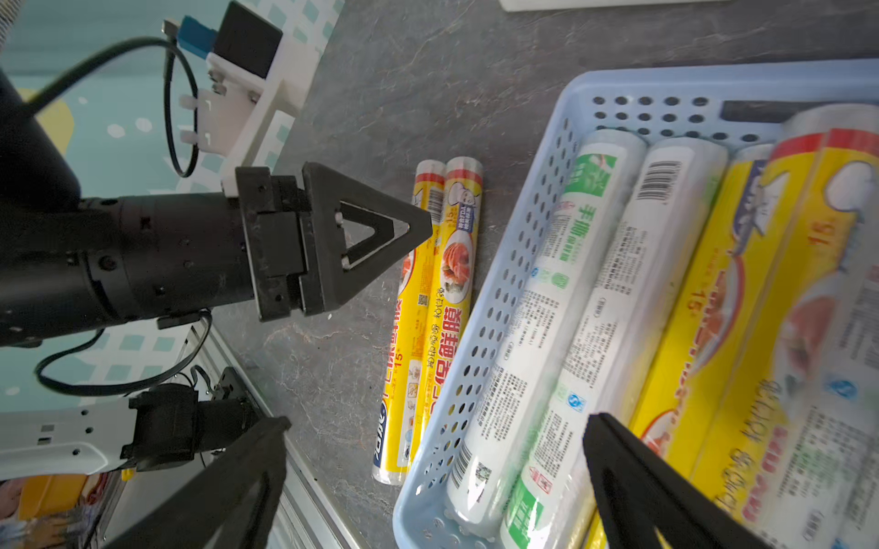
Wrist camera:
(1) The light-blue basket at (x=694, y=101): left or right of the hand?
Solution: With respect to the fingers, the light-blue basket is located on the right.
(2) how far in front of the tool tip is the light-blue basket, along the approach
Measure in centimetres.
Solution: In the pointing direction, the distance still to close between the jaws and the light-blue basket is 16.1 cm.
(3) in gripper-cam coordinates, is the light-blue basket an up move or a down move?
Solution: To line up on the light-blue basket, the camera view shows the gripper should go up.
